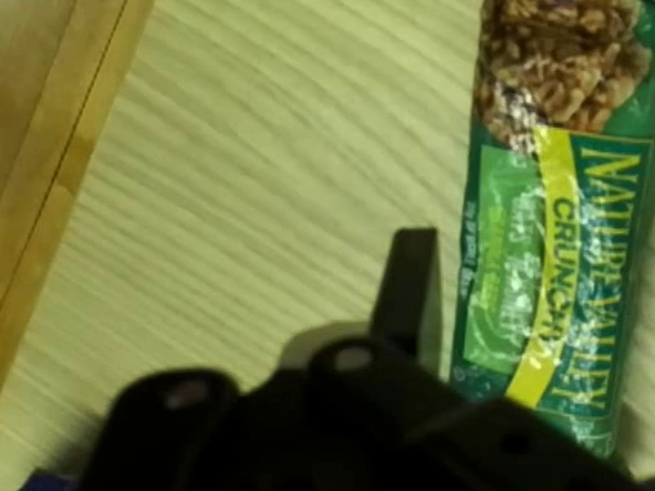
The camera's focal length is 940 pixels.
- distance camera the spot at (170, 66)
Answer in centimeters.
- Approx. 25.2 cm
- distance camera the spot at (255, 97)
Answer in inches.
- Approx. 9.6 in
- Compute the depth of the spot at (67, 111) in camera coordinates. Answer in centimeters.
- Approx. 125.7 cm
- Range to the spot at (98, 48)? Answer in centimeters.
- Approx. 120.0 cm
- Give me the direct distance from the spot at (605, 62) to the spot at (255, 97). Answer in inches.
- Approx. 3.9 in
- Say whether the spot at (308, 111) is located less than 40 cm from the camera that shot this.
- Yes
